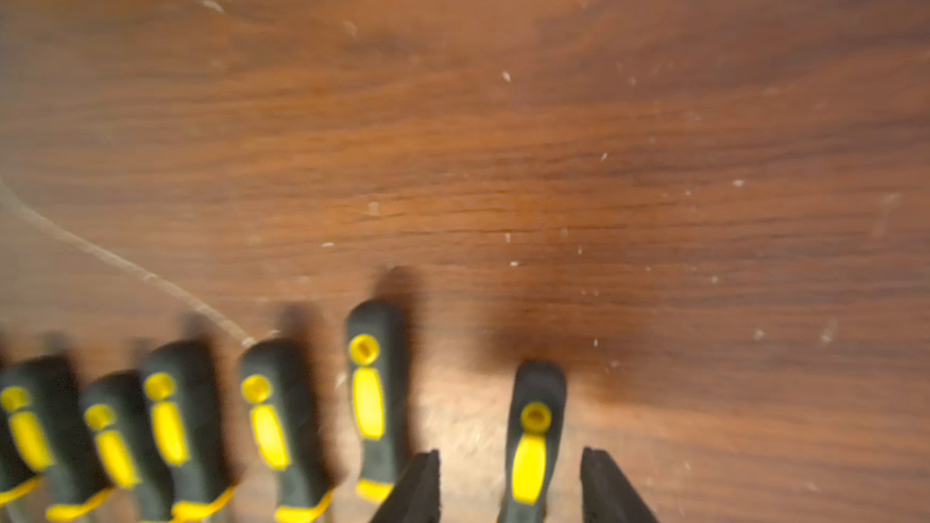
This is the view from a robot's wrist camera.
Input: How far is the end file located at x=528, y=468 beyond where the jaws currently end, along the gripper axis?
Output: around 7 millimetres
